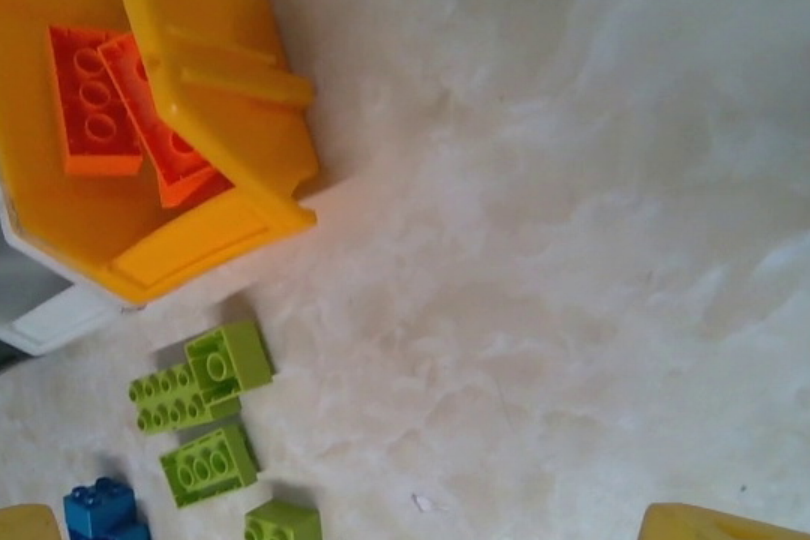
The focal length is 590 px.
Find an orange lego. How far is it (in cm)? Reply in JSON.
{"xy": [101, 146], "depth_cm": 25.7}
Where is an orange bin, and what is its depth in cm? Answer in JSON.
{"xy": [194, 3], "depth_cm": 20.3}
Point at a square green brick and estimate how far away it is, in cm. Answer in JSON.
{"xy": [284, 537], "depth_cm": 26.4}
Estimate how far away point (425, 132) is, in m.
0.21
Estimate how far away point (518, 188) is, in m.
0.20
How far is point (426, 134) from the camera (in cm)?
21.5
